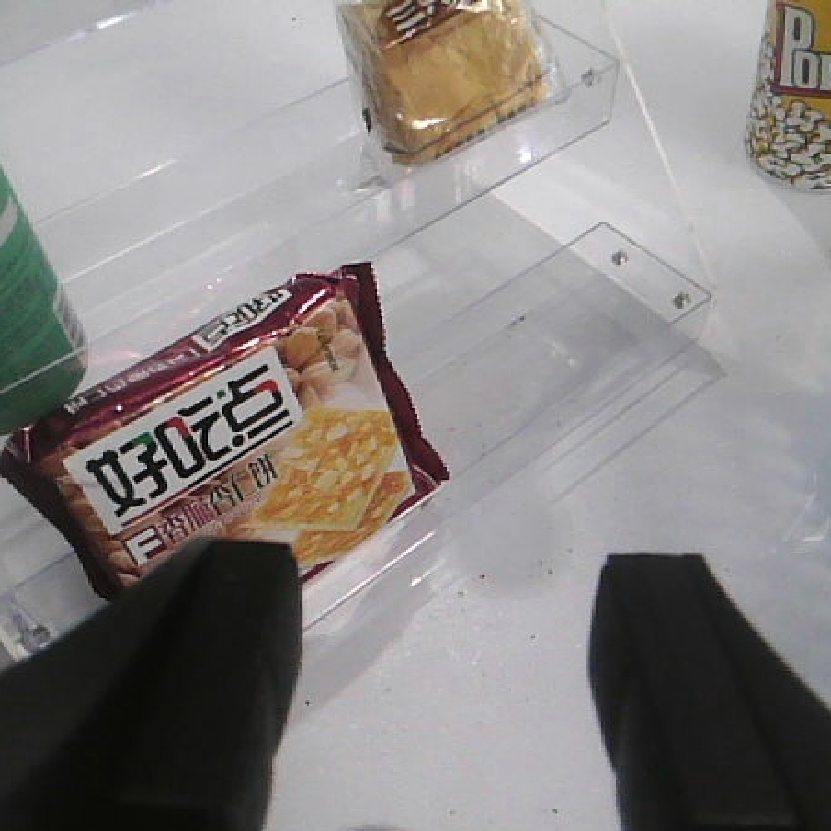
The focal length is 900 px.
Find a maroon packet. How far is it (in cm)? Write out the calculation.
Pixel: (271, 427)
Edges: (76, 550), (396, 372)
Apparent size = √((396 − 76)² + (550 − 372)²) = 366 px
Real size ≈ 13.6 cm
Distance from the camera = focal length × real size ÷ apparent size = 900 × 13.6 ÷ 366 = 33.4 cm
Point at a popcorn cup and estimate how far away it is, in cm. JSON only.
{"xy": [830, 54], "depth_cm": 48.3}
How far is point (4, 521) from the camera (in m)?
0.427
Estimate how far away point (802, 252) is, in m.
0.522
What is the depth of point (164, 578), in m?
0.103
